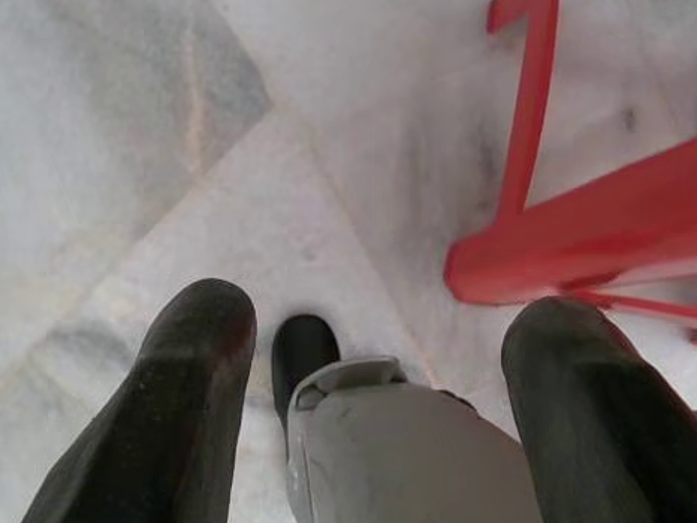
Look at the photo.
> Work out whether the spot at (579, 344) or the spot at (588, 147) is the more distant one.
spot at (588, 147)
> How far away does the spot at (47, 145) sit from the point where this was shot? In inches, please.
24.4
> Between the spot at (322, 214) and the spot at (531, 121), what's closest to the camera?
spot at (531, 121)
